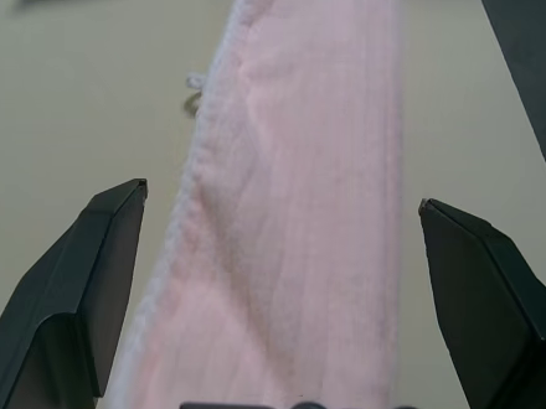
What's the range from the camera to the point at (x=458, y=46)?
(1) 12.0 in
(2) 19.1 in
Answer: (1)
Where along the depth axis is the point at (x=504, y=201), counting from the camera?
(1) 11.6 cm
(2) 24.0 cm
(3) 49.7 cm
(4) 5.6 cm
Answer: (2)
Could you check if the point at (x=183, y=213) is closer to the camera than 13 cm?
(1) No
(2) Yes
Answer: (1)
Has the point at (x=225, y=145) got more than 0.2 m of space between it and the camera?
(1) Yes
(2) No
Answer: (1)
